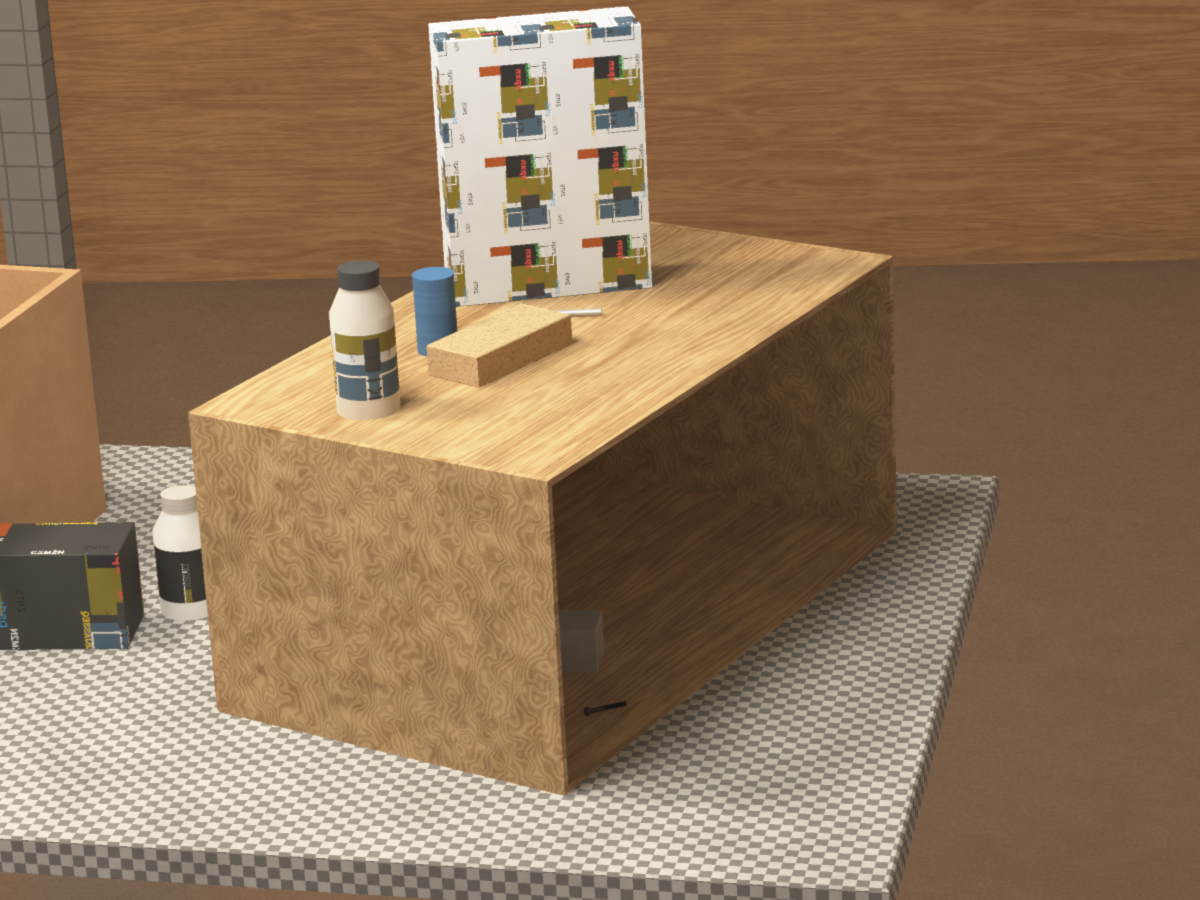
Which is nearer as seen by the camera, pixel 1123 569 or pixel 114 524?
pixel 114 524

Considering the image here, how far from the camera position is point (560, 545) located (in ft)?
9.39

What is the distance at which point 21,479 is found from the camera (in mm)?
2836

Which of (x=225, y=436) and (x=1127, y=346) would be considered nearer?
(x=225, y=436)

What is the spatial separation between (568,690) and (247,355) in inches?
114.15

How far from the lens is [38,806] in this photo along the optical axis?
2479mm

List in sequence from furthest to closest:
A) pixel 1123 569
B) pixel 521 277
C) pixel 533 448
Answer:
pixel 1123 569, pixel 521 277, pixel 533 448

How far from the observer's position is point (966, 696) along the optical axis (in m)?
4.19

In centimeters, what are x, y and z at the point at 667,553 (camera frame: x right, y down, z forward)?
(5.5, 8.5, 283.6)

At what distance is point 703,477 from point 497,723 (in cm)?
53.5

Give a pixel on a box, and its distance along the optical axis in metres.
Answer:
(542, 155), 2.678 metres

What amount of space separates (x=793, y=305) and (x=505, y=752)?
44.6 centimetres

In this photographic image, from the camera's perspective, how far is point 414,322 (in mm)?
2684

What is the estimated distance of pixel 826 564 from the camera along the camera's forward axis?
2.80 m

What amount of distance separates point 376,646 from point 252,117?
10.732 feet

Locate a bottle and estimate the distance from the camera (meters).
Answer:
(363, 344), 2.471 meters

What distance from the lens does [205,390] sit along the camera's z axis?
17.380 ft

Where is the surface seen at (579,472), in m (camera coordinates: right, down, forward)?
(-0.018, 0.020, 3.009)

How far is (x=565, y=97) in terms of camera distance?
8.742 ft
